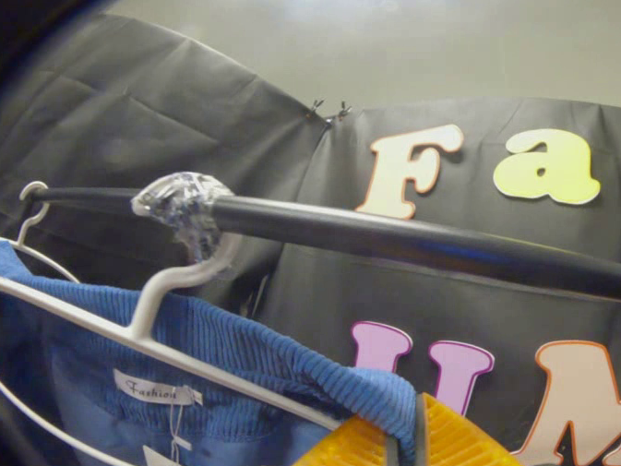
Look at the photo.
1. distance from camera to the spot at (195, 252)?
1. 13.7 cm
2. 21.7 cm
1
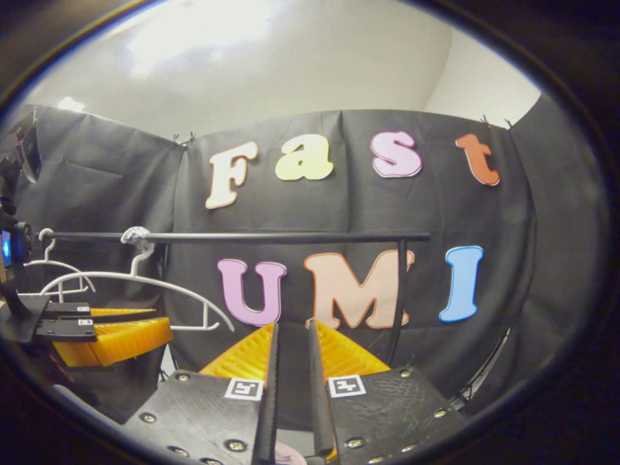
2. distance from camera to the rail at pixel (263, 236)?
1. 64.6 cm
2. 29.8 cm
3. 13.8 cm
2
